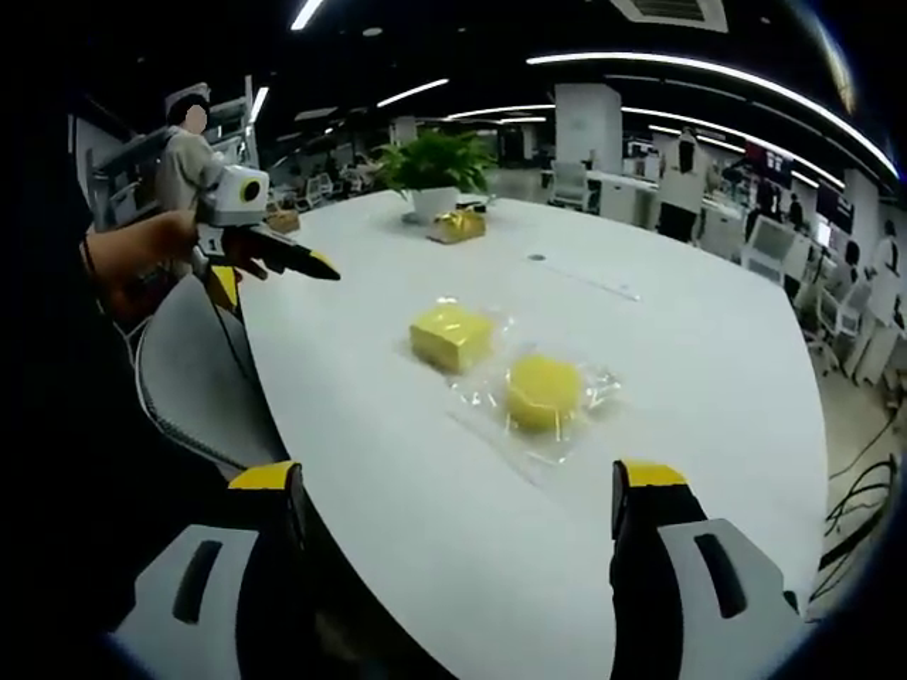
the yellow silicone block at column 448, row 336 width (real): 0.095 m
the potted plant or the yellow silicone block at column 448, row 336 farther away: The potted plant
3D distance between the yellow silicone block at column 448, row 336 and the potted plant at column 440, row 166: 0.659 m
